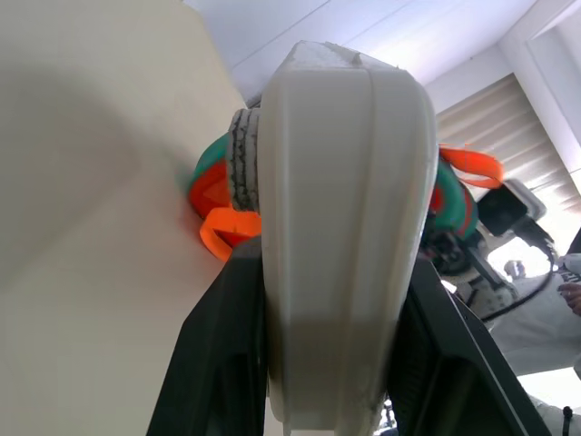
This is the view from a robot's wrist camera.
(1) Tell me how far into the scene the point at (529,196) sits, measured from the camera. Round it. Tell me briefly.
Solution: The z-distance from the camera to the point at (529,196) is 11 inches.
(2) the point at (408,423) further than 1 inch from cam
Solution: Yes
(3) What's the range from the camera to the point at (304,377)? Round it. Tell me briefly.
Solution: The point at (304,377) lies at roughly 3 inches from the camera.
(4) Where along the depth axis is the point at (391,353), counting from the camera? Round it. Tell me briefly.
Solution: The distance between the lens and the point at (391,353) is 3 inches.
(5) What's the range from the camera to the point at (334,410)? Round it. Tell me briefly.
Solution: The point at (334,410) lies at roughly 3 inches from the camera.
